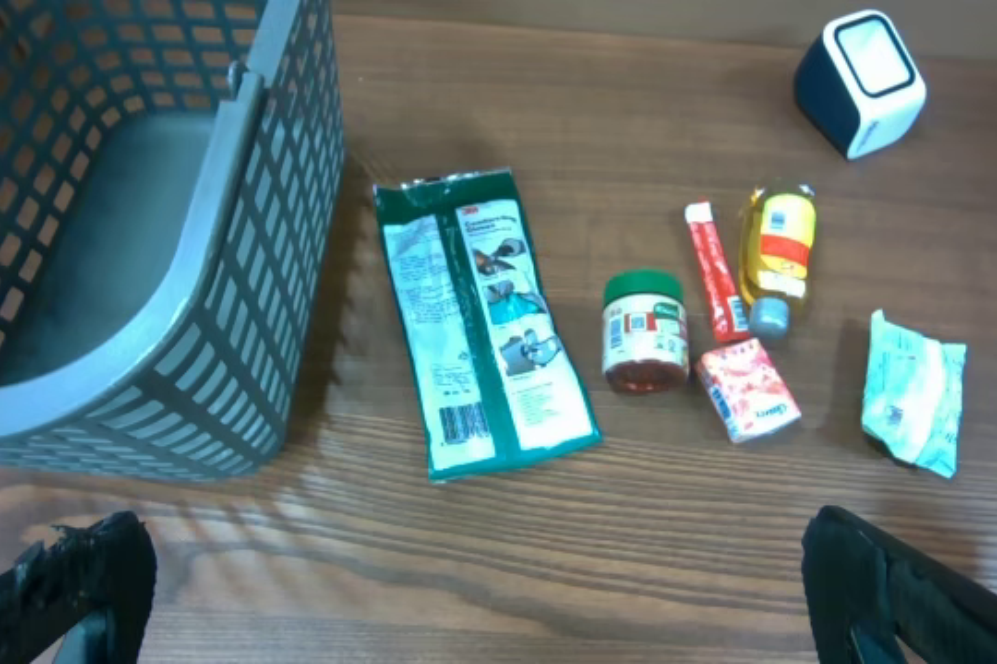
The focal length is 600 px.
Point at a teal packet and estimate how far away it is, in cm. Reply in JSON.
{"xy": [501, 390], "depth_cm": 48.7}
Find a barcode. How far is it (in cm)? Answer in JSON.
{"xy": [464, 423], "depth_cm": 47.3}
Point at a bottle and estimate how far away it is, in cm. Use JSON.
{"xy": [780, 211], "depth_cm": 54.4}
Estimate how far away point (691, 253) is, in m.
0.57
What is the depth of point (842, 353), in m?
0.53
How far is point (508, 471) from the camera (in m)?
0.47
